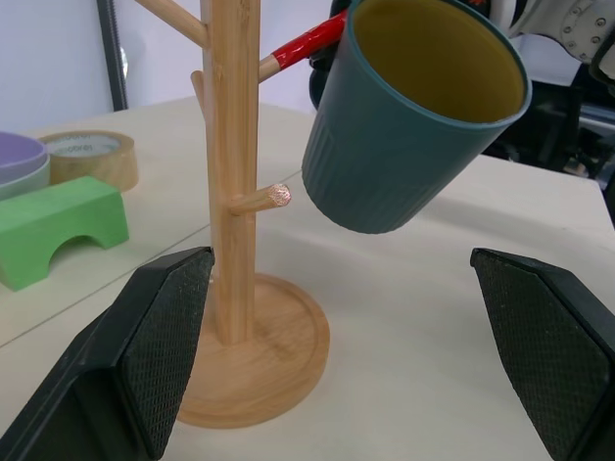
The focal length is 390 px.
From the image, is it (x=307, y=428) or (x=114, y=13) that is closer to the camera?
(x=307, y=428)

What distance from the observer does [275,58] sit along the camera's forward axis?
0.174 m

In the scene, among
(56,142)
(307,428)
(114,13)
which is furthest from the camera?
(114,13)

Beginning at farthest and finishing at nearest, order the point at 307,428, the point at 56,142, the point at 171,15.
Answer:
1. the point at 56,142
2. the point at 307,428
3. the point at 171,15

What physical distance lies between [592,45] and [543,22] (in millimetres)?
37

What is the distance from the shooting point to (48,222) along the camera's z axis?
0.293 m

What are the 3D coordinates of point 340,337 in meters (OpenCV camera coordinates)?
(0.023, 0.076, 0.276)

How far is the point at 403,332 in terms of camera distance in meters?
0.284

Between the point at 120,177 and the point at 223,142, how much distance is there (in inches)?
12.23

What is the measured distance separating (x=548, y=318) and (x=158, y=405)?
72mm

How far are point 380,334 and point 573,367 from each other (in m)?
0.224

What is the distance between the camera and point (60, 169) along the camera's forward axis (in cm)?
39.8

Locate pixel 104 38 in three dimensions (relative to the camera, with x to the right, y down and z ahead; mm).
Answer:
(-465, -441, 878)

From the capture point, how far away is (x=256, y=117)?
0.588 feet

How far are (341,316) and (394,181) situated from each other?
14.8cm

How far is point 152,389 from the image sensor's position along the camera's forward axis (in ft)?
0.216

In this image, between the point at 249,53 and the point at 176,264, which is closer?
the point at 176,264

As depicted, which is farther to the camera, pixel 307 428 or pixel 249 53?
pixel 307 428

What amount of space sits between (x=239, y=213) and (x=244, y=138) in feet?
0.120

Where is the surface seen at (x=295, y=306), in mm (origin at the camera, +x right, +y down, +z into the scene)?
(-9, 56, 284)

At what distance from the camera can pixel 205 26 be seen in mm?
154

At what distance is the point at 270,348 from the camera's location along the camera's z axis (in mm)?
250

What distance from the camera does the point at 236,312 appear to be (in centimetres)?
23.6
